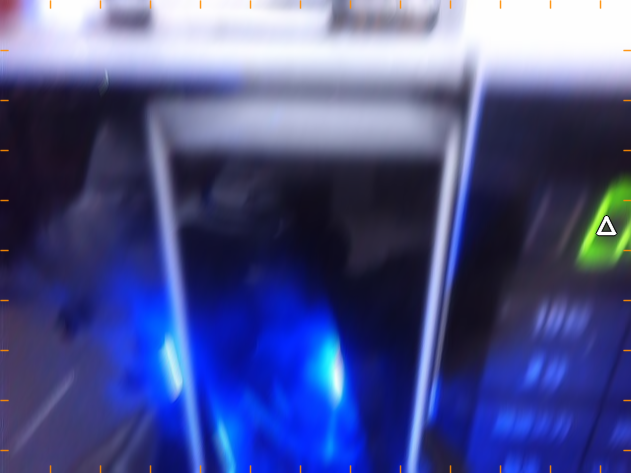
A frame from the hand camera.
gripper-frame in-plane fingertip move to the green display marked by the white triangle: 6 cm right, 4 cm up
